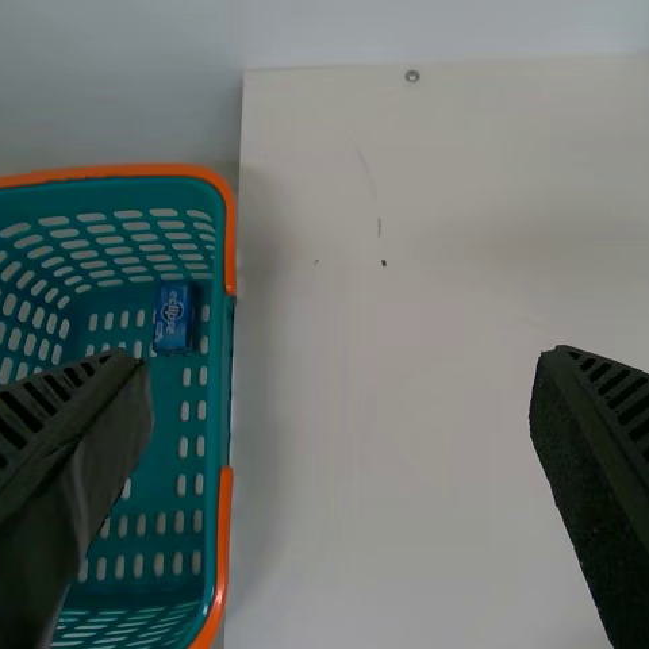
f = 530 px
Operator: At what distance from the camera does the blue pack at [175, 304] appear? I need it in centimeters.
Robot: around 56.9 centimeters
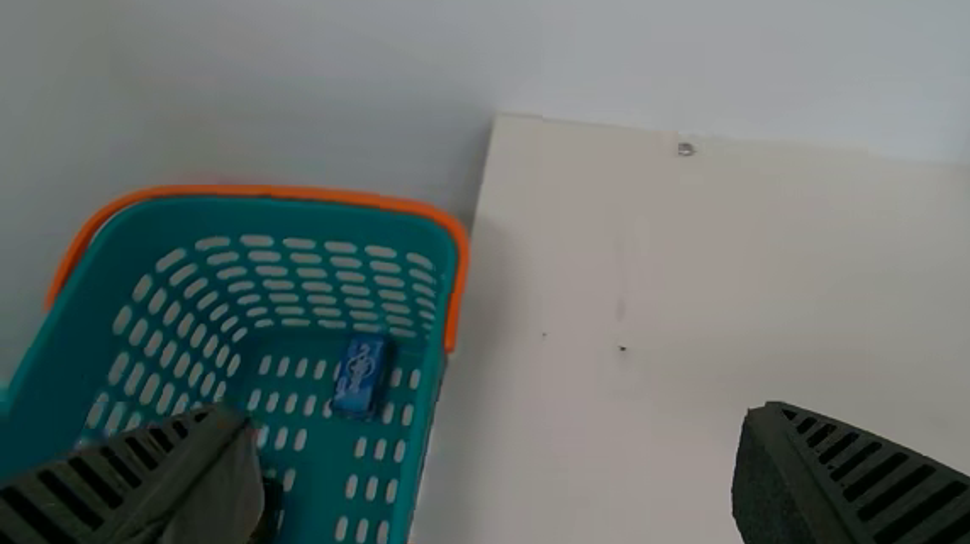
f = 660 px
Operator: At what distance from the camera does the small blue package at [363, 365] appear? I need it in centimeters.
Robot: around 60.6 centimeters
